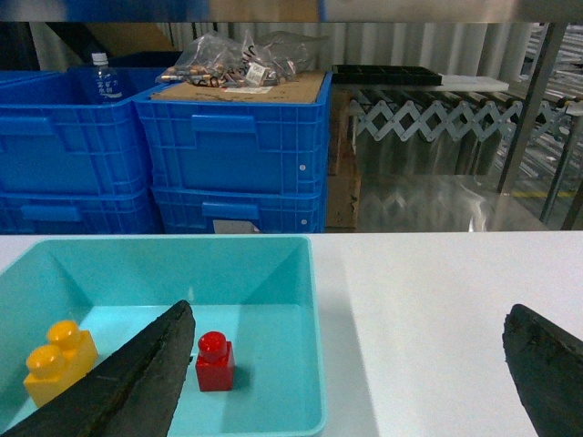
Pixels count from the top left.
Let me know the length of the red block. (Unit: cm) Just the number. 6.0
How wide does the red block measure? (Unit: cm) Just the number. 3.4
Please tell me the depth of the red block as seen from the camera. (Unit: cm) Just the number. 34.1
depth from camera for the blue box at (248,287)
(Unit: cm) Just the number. 45.2
